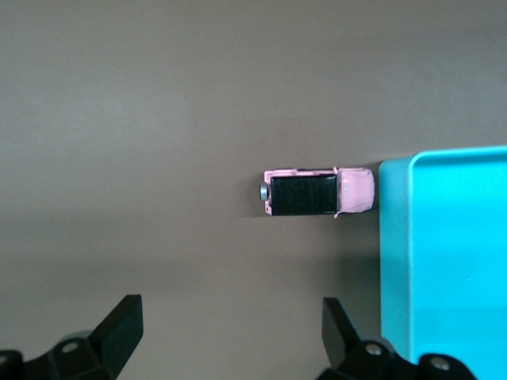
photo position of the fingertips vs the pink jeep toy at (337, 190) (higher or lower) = Lower.
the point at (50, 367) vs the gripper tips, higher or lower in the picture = Lower.
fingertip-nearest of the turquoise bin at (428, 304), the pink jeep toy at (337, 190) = The pink jeep toy.
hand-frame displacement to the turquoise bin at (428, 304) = 19.1 cm right, 7.4 cm down, 14.0 cm forward.
